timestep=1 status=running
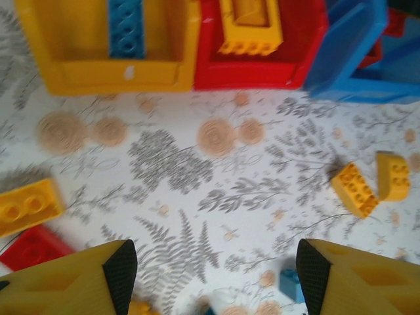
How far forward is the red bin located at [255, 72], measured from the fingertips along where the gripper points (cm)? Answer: 19.0
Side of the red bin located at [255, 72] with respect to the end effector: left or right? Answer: right
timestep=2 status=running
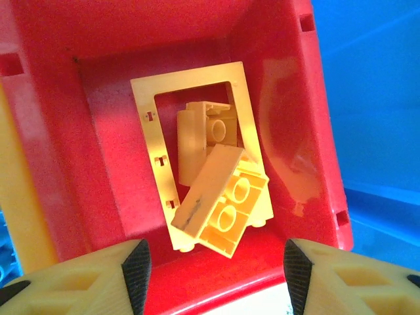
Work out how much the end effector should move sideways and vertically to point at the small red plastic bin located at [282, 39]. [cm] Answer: 3.0 right and 7.0 up
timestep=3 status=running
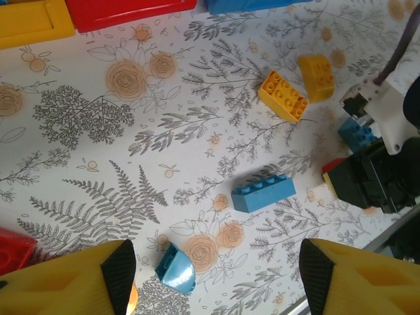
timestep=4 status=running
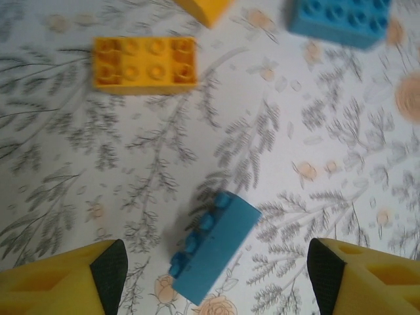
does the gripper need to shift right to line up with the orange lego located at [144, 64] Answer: no
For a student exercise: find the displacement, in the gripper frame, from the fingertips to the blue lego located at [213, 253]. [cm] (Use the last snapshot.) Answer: 0.1 left, 3.9 down and 3.7 forward
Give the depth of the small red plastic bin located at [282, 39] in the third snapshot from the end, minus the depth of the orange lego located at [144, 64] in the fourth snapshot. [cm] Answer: -4.1
